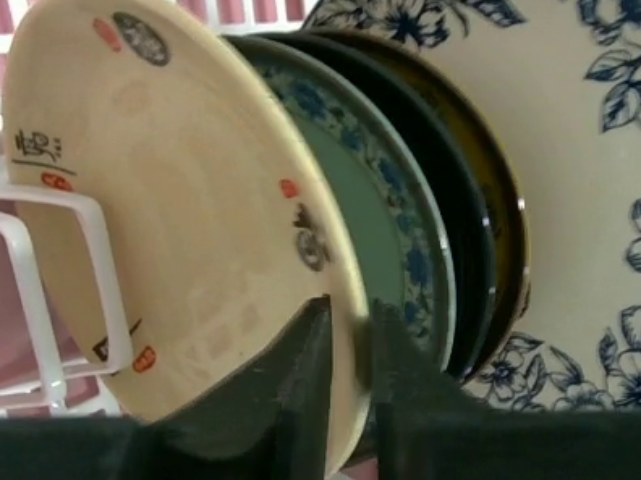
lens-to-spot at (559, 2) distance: 20.7 centimetres
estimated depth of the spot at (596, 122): 21.4 centimetres
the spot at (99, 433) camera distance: 4.2 centimetres
